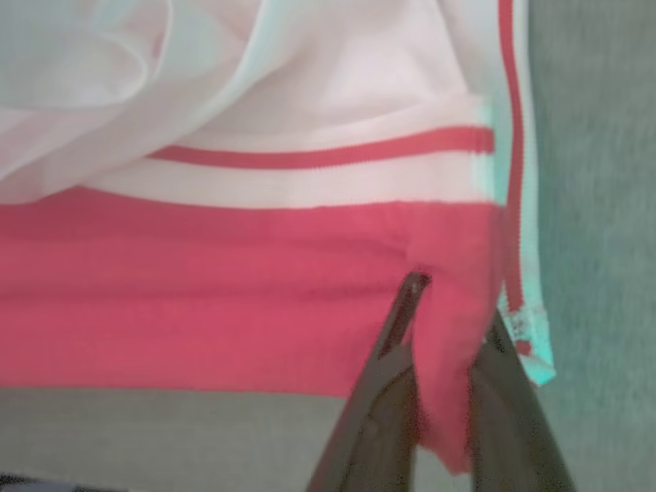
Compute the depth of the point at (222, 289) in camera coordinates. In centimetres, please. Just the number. 15
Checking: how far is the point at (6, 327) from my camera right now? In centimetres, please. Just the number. 18
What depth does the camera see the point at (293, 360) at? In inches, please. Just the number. 6
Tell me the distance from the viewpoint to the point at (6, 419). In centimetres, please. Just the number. 21
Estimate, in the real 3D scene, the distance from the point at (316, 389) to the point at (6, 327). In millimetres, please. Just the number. 109
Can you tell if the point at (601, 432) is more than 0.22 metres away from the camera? no
